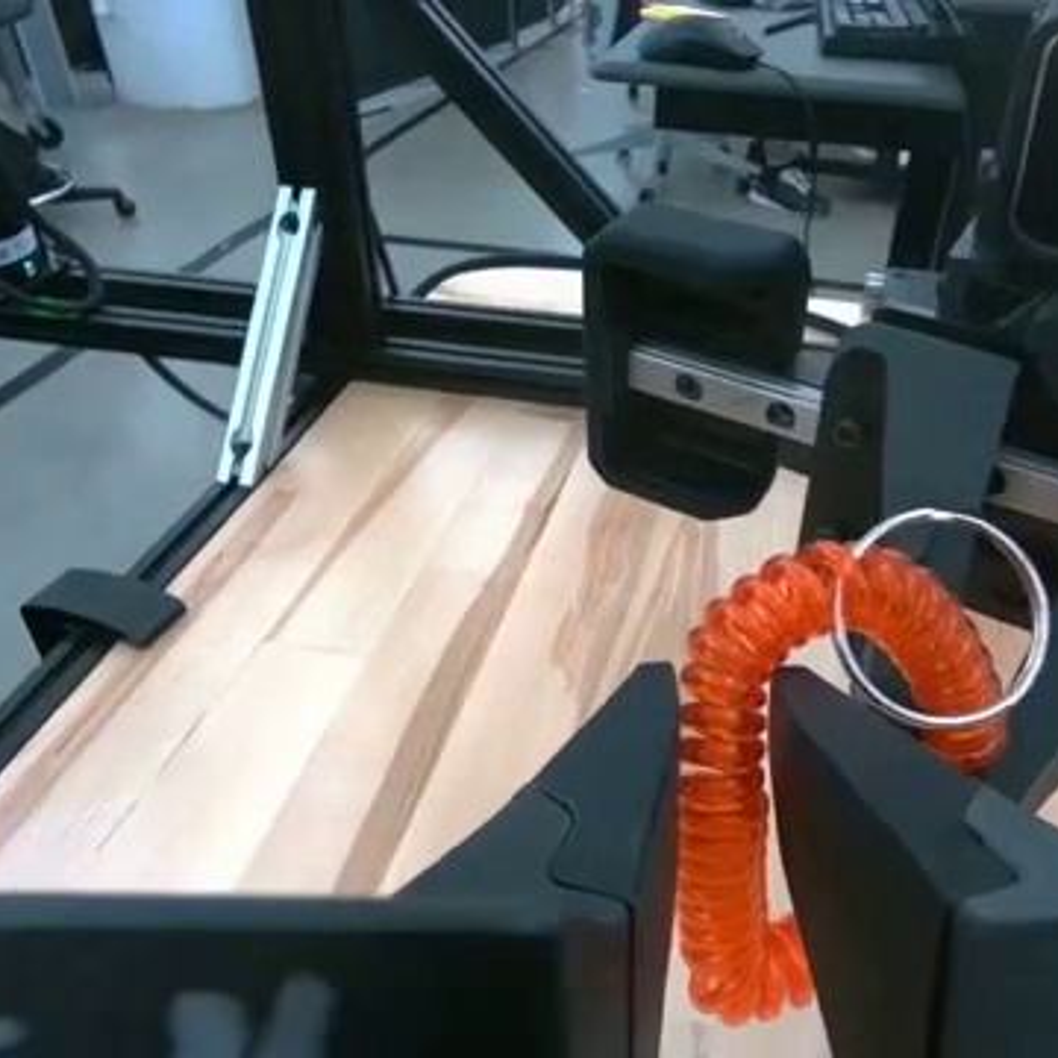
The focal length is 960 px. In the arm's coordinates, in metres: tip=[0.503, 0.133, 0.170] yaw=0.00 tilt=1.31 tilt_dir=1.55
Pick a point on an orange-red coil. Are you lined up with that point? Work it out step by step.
Orange-red coil: at (742, 953)
Where the gripper would land, going straight down: (725, 698)
Offset right in the picture ≈ 0.003 m
Offset up in the picture ≈ -0.019 m
Picture right, in the arm's axes = (cos(yaw), sin(yaw)) = (cos(0.00), sin(0.00)) = (1.000, 0.000)
Picture up, in the arm's axes = (-sin(yaw), cos(yaw)) = (0.000, 1.000)
Move = offset right * picture right + offset up * picture up = 0.003 * (1.000, 0.000) + (-0.019) * (0.000, 1.000) = (0.003, -0.019) m
Goal = tip + move = (0.503, 0.133) + (0.003, -0.019) = (0.506, 0.114) m
Length of the move = sqrt(0.003^2 + (-0.019)^2) = 0.019 m
Lined up (within 0.02 m)? 0.019 < 0.02, so yes
